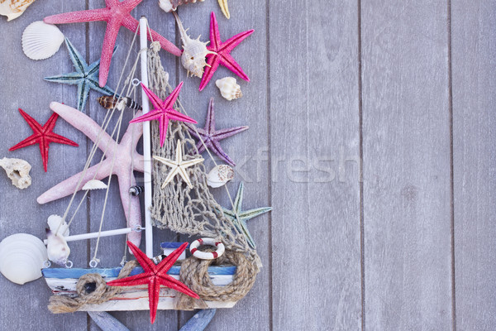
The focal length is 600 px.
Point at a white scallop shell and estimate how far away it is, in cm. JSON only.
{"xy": [41, 40], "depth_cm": 61.0}
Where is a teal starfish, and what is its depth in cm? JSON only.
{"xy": [82, 76], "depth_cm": 61.0}
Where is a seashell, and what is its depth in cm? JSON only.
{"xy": [193, 51], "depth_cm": 60.0}
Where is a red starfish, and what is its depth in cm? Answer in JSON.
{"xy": [155, 277], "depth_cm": 55.6}
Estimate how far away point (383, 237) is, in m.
0.64
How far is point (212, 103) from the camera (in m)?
0.61
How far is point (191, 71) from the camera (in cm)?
60.9
